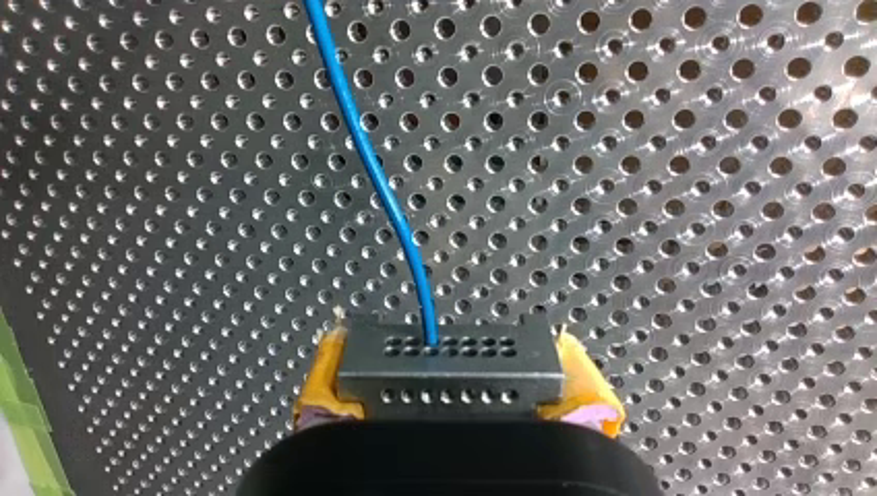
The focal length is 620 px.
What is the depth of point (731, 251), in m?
0.284
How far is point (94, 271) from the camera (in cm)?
38.7
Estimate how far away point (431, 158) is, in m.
0.298
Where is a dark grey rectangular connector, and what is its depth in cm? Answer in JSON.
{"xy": [489, 375], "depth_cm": 11.1}
